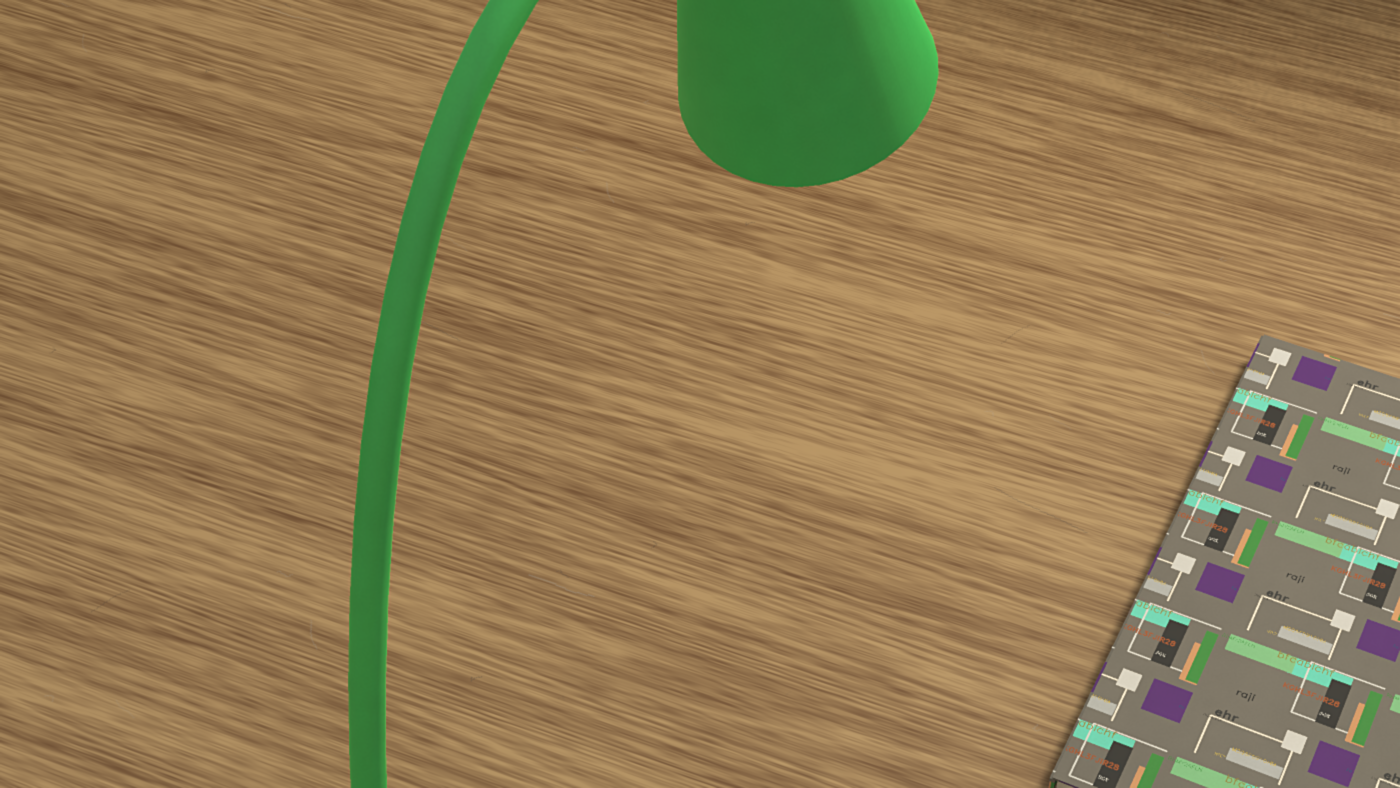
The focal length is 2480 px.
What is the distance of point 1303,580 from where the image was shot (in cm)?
92.0

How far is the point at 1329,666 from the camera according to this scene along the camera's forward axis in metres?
0.892

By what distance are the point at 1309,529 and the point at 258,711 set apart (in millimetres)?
396

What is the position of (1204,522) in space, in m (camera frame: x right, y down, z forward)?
(0.191, 0.049, 0.939)

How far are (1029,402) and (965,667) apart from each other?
5.48 inches

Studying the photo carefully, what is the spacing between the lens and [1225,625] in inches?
35.62

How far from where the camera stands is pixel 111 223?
1070 millimetres

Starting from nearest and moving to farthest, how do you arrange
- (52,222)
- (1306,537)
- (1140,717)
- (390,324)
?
(390,324)
(1140,717)
(1306,537)
(52,222)

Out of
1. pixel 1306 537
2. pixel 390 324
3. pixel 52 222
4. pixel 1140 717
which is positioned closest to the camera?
pixel 390 324

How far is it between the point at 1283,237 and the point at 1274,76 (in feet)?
0.365

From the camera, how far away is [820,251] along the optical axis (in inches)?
41.79

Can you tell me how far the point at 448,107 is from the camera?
21.57 inches

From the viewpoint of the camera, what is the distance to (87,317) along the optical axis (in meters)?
1.030

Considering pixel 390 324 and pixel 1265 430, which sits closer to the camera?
pixel 390 324

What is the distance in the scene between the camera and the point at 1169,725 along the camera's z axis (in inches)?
34.38

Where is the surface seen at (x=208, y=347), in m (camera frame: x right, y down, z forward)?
(-0.201, -0.019, 1.018)

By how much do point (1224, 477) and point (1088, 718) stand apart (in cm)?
13.2

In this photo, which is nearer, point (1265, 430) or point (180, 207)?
point (1265, 430)

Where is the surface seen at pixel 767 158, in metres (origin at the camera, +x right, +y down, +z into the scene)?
(0.018, -0.063, 0.663)

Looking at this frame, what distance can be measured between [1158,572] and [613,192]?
1.007 ft

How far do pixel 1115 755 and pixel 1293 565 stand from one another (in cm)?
11.6

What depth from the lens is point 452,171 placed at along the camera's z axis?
55.2 centimetres
